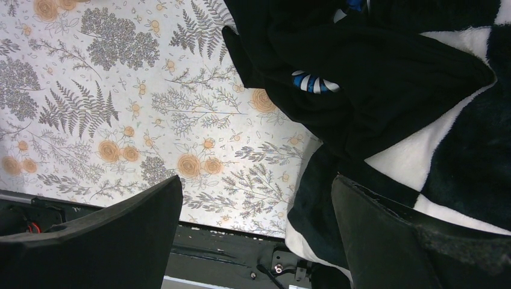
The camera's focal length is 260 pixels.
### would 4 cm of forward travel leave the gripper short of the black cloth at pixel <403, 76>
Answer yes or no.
Yes

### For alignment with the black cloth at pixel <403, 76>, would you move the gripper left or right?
right

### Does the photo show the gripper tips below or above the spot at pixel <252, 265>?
Above

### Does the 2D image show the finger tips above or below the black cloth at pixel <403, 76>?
Below

